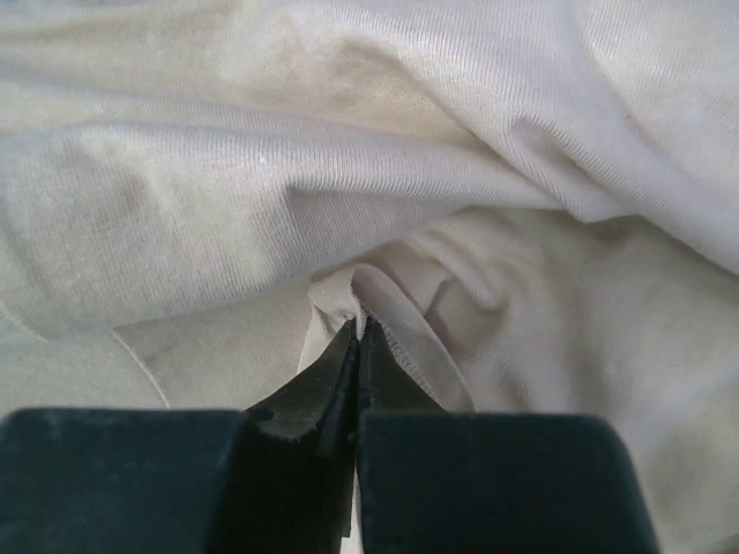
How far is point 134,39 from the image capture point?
13.8 centimetres

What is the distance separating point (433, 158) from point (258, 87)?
62mm

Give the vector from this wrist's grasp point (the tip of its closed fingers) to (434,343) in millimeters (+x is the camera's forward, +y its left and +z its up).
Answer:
(-16, -22, -2)

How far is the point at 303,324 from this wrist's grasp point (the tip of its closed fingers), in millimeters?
24

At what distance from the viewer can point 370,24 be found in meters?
0.094

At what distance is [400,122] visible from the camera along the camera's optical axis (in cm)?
11.4

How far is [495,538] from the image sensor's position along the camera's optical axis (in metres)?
0.028

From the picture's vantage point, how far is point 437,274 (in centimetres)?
13.8

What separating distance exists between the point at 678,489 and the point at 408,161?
0.459ft

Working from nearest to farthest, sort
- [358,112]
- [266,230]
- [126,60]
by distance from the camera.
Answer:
1. [266,230]
2. [358,112]
3. [126,60]

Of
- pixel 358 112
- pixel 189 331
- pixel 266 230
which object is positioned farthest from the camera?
pixel 189 331

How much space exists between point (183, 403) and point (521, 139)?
156 millimetres

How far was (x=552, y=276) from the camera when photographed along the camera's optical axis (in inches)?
5.54

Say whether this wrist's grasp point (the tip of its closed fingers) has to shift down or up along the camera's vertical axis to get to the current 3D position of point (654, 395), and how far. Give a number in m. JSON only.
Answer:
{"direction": "down", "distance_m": 0.019}

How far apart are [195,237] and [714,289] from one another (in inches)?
5.73

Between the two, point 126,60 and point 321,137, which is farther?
point 126,60

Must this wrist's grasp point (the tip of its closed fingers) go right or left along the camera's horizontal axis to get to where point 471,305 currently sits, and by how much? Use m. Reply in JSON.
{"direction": "right", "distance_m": 0.034}

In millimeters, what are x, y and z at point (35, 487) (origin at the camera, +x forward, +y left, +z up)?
(30, 23, -14)

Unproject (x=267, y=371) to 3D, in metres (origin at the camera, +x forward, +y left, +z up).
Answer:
(0.168, 0.041, -0.036)

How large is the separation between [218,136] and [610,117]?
0.080 meters

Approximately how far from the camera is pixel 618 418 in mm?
142

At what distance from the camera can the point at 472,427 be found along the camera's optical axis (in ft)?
0.108

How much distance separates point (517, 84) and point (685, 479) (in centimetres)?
13.7

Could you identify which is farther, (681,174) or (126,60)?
(126,60)

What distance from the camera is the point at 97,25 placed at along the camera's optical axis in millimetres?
137

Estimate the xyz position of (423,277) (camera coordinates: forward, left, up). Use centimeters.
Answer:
(13.8, -1.3, -0.1)

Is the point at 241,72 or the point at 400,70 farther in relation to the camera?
the point at 241,72
